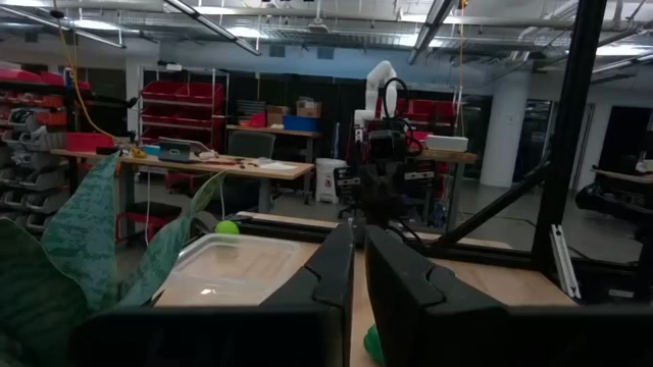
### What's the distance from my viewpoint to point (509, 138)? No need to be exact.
About 5.1 metres from the camera.

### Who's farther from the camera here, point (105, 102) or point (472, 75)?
Probably point (472, 75).

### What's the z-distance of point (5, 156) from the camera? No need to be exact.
It's 2.6 metres away.

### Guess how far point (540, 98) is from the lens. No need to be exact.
Maybe 5.1 metres.

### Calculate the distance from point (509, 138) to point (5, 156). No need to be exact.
roughly 5.9 metres

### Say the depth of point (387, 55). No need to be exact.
The camera is 5.1 metres from point (387, 55).

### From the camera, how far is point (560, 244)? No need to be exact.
I'd estimate 0.7 metres.

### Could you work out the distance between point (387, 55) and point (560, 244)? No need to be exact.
roughly 4.9 metres

